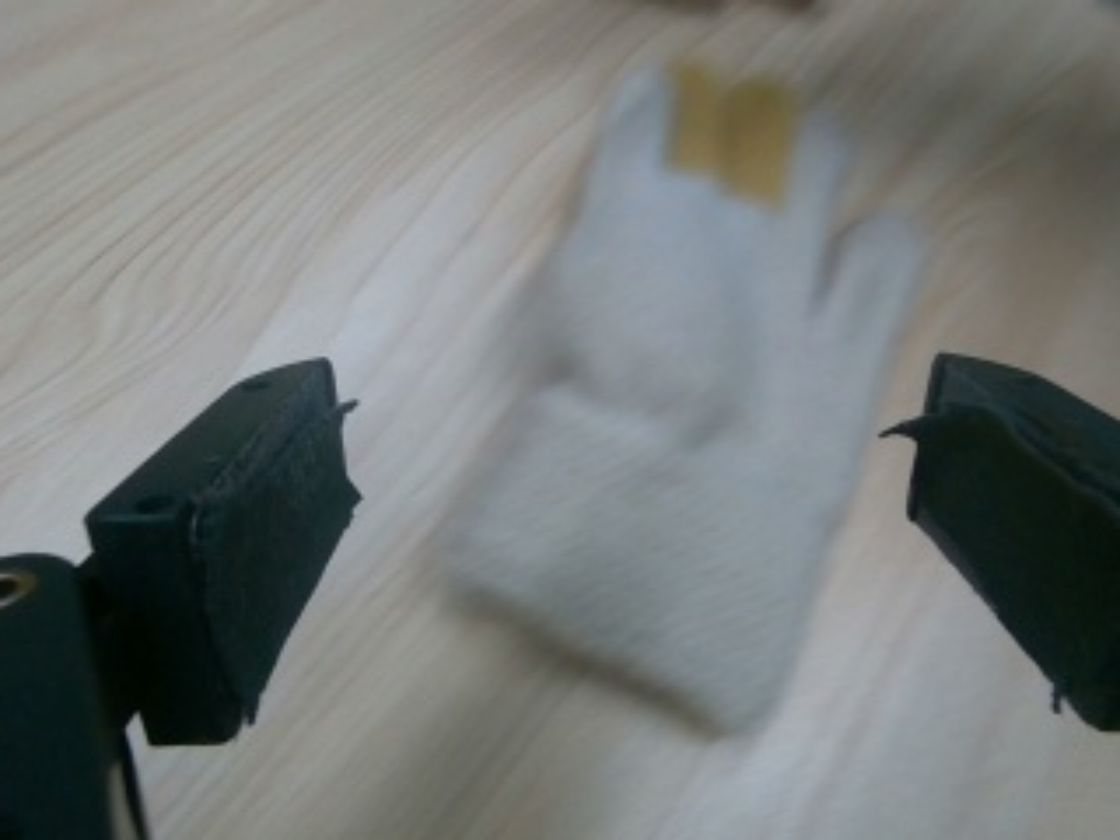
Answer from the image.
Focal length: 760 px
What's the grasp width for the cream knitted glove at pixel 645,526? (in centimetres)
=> 9.6 centimetres
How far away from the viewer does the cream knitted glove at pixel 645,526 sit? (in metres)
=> 0.194 metres
